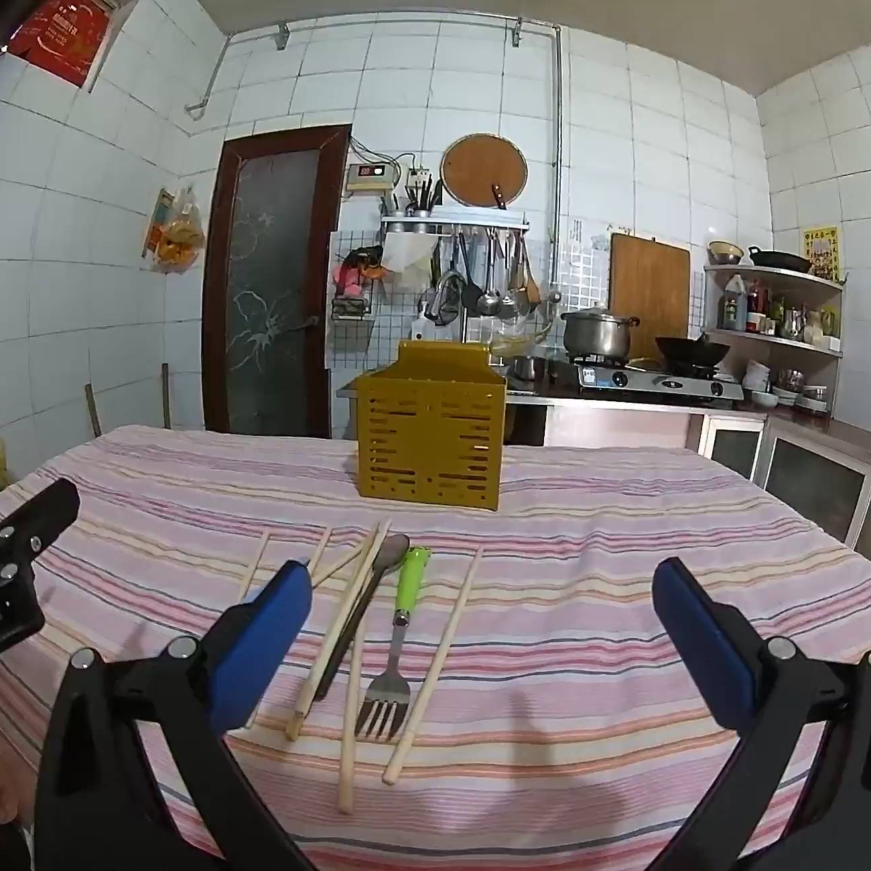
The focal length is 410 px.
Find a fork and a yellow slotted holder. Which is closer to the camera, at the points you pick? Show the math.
Fork: at (386, 697), depth: about 18.5 cm
Yellow slotted holder: at (428, 413), depth: about 41.3 cm
Comparison: 18.5 < 41.3
Closer: fork
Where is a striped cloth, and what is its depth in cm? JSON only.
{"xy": [569, 742], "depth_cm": 16.0}
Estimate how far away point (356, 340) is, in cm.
164.3
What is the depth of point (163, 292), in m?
1.451
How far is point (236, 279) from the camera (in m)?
1.526
